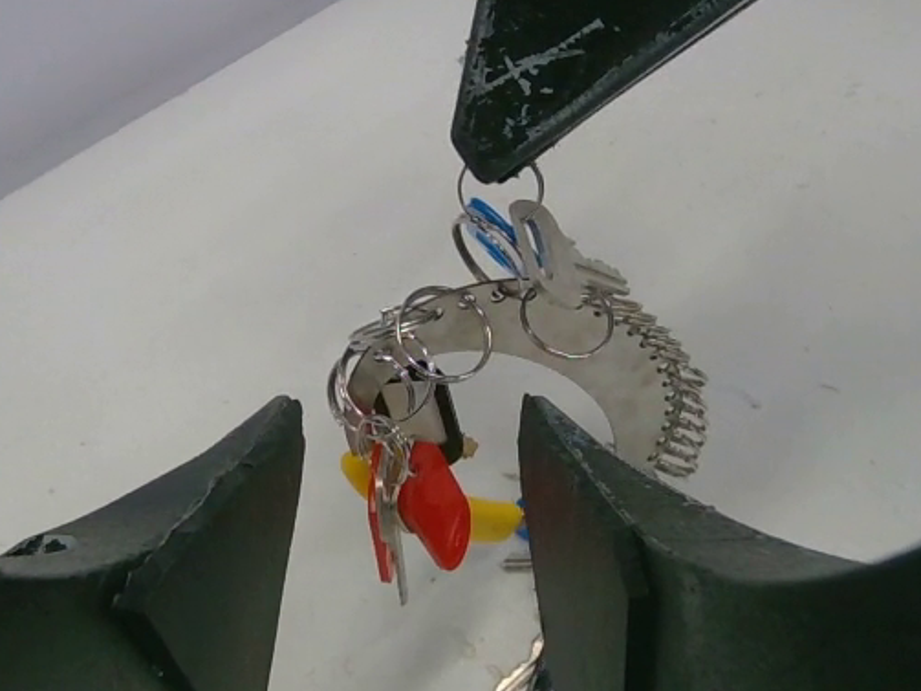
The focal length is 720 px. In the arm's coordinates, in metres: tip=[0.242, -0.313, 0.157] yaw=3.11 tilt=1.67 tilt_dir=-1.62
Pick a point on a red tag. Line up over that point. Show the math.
Red tag: at (434, 504)
Spot straight below the gripper: (453, 532)
Gap right in the picture: about -0.004 m
Gap up in the picture: about 0.006 m
Picture right, in the arm's axes = (cos(yaw), sin(yaw)) = (cos(3.11), sin(3.11)) = (-1.000, 0.032)
Picture up, in the arm's axes = (-sin(yaw), cos(yaw)) = (-0.032, -1.000)
Move = gap right * picture right + gap up * picture up = -0.004 * (-1.000, 0.032) + 0.006 * (-0.032, -1.000) = (0.004, -0.006) m
Target = tip + move = (0.242, -0.313) + (0.004, -0.006) = (0.246, -0.319) m
Distance to move = sqrt(0.004^2 + (-0.006)^2) = 0.007 m
Lined up already (within 0.02 m)? 0.007 < 0.02, so yes
